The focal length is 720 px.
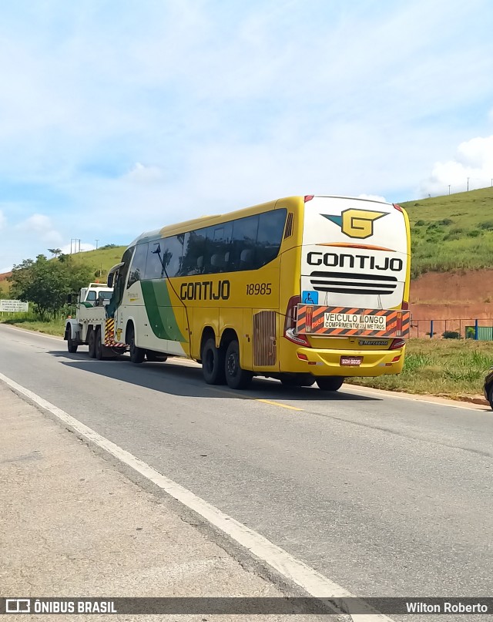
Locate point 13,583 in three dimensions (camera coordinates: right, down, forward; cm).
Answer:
(-139, 163, 428)

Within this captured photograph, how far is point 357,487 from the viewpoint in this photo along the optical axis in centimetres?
657

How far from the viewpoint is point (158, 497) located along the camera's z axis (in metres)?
6.17

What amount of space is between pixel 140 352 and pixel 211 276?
672 centimetres

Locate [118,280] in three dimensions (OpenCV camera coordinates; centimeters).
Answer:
(-427, -100, 2386)

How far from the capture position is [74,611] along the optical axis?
12.8 ft

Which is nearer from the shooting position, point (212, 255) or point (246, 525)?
point (246, 525)

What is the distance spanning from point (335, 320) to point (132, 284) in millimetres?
10194

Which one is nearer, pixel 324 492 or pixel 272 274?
pixel 324 492

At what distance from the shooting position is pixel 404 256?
14266 millimetres

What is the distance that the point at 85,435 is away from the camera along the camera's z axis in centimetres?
927

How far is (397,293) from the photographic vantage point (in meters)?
14.2

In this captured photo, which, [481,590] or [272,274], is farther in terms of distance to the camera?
[272,274]

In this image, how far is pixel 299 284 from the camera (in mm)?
13352

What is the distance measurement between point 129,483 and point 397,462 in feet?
9.45

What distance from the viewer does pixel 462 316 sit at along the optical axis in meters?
59.7

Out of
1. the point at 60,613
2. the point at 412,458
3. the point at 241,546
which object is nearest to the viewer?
the point at 60,613

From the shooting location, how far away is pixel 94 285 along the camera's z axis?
96.2 feet

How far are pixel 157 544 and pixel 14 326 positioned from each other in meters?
67.4

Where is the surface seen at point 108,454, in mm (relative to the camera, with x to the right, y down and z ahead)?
(-1547, 1603, 8023)

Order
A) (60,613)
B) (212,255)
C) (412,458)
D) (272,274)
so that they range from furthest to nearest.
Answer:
1. (212,255)
2. (272,274)
3. (412,458)
4. (60,613)

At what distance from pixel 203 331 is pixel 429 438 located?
333 inches

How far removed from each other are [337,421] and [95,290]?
19207 mm
